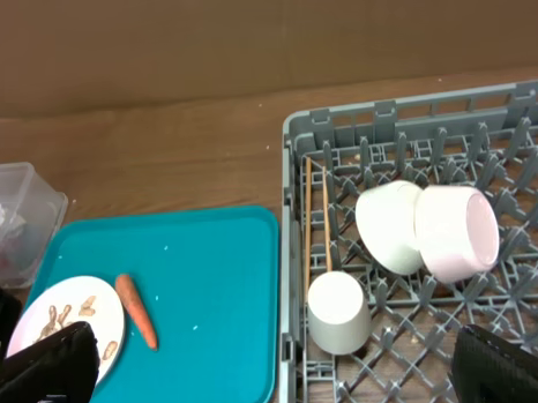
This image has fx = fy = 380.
Tell me how far into the scene the small white cup located at (340, 325) sits, measured from the camera. Report lengths in centimeters.
Answer:
37.2 cm.
what depth is the carrot located at (127, 292) at
Report lengths in centimeters.
Answer:
55.5 cm.
I'd like to know the width of the small white cup located at (340, 325). Report lengths in centimeters.
Answer:
6.3 cm.
